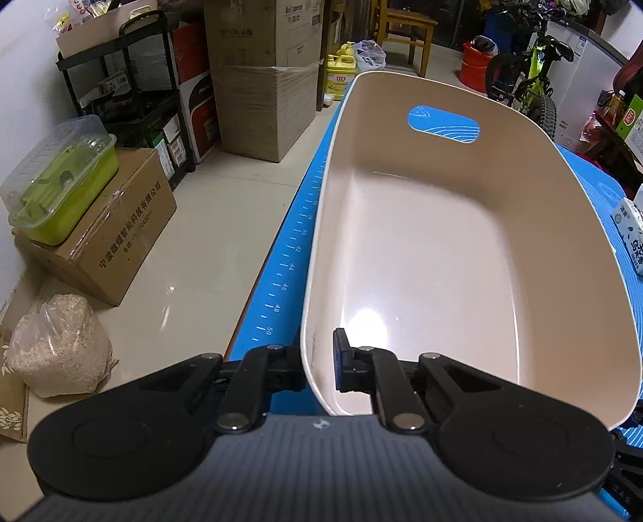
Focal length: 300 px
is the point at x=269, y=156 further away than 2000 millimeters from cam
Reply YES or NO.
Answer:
NO
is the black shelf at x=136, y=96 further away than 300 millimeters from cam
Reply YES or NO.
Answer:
YES
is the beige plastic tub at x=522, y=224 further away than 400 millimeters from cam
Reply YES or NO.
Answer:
NO
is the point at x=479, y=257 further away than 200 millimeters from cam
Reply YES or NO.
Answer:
YES
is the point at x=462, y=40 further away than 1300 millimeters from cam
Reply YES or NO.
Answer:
YES
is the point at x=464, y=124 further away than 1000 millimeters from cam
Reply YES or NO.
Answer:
NO
